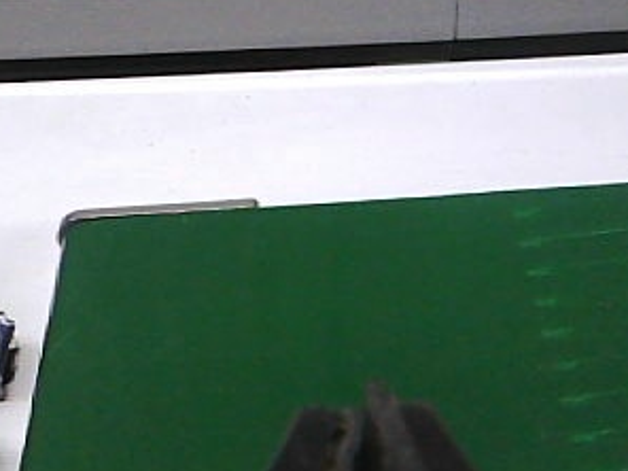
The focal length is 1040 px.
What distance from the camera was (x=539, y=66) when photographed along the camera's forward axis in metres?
0.590

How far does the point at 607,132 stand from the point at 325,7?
0.169 metres

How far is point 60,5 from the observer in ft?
1.889

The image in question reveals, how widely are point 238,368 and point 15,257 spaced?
0.610ft

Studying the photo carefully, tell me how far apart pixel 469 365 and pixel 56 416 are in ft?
0.462

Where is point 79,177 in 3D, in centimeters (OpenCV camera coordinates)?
(-12.1, -3.0, 54.2)

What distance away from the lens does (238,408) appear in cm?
35.1

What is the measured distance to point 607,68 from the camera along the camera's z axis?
1.918 feet

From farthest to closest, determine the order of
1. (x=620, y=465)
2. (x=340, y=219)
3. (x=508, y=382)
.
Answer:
1. (x=340, y=219)
2. (x=508, y=382)
3. (x=620, y=465)

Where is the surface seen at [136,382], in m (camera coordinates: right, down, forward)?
(-0.061, 0.051, 0.361)

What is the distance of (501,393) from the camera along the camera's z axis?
349 mm

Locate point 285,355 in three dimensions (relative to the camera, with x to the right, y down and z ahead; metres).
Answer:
(-0.010, 0.042, 0.366)

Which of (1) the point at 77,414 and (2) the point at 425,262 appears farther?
(2) the point at 425,262

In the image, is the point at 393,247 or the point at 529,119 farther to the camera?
the point at 529,119

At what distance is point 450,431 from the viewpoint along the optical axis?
1.124 feet

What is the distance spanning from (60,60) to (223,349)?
29.8cm

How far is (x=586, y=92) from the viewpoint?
572 millimetres

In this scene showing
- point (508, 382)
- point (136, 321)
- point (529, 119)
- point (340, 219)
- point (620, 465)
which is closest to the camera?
point (620, 465)

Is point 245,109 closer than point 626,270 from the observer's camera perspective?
No

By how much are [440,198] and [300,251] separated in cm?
6.2

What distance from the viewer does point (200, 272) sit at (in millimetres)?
396

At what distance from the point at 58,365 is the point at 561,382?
17.4 centimetres

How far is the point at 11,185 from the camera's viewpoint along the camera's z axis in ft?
1.774
